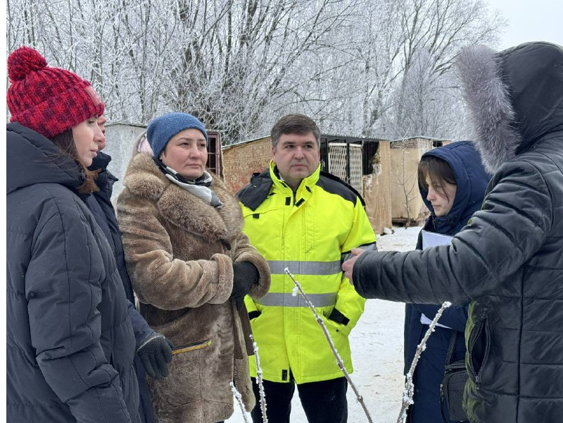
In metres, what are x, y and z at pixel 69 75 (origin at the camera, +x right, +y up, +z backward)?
(-0.64, 0.41, -1.58)

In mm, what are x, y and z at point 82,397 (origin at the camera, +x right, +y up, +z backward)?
(-495, -462, -1294)

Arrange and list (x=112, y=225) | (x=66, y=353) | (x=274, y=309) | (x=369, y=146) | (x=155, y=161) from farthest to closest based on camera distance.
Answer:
(x=369, y=146) > (x=274, y=309) > (x=155, y=161) > (x=112, y=225) > (x=66, y=353)

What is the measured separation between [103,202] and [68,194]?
39 centimetres

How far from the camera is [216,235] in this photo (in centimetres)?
206

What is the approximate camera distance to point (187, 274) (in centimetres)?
187

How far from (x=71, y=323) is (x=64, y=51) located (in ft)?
26.3

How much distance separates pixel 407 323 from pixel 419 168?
0.70m

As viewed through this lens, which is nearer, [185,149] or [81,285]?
[81,285]

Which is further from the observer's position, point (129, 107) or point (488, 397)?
point (129, 107)

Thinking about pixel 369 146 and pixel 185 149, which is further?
pixel 369 146

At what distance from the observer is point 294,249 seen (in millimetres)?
2525

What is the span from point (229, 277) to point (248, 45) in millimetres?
9770

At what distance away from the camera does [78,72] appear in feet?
27.2

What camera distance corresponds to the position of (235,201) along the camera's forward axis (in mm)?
2300

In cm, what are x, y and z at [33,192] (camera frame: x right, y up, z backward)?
(-64, 5, -134)

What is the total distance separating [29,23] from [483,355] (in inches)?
325

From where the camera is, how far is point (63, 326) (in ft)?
4.14

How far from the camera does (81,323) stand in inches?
50.8

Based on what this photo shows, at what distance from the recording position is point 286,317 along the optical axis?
8.22 feet

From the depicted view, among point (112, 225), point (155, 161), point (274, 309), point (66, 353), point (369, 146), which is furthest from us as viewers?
point (369, 146)

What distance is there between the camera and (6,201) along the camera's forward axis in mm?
1341

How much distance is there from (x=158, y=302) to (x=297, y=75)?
10594 mm
